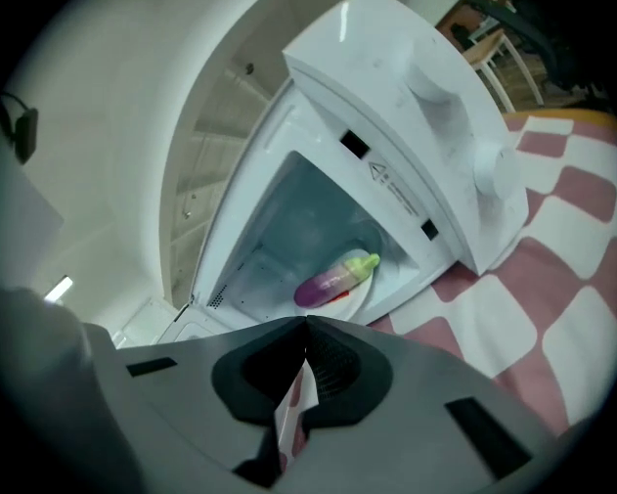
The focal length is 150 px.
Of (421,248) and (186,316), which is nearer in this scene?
(421,248)

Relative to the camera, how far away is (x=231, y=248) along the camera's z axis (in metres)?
0.153

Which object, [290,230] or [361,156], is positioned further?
[290,230]

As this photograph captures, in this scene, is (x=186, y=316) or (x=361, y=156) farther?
(x=186, y=316)

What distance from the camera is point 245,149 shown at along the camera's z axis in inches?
4.06

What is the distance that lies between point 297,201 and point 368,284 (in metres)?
0.268

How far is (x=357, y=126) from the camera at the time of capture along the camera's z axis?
0.084 metres

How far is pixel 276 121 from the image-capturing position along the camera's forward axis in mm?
91

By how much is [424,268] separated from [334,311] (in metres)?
0.142

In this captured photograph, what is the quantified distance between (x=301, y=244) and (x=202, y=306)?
0.961ft

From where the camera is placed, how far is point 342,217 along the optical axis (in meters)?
0.378

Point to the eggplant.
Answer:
(334, 278)

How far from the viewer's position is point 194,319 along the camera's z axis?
0.196m

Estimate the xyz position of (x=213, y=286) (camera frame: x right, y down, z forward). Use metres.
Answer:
(-0.135, 0.056, 0.187)

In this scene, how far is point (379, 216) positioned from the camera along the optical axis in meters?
0.121

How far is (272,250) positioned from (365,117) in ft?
1.349

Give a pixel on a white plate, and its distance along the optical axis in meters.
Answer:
(358, 301), 0.191 meters

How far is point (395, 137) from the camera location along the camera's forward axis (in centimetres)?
7.7

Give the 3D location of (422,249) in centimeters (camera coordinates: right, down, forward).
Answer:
(12.0, 0.4, 13.3)
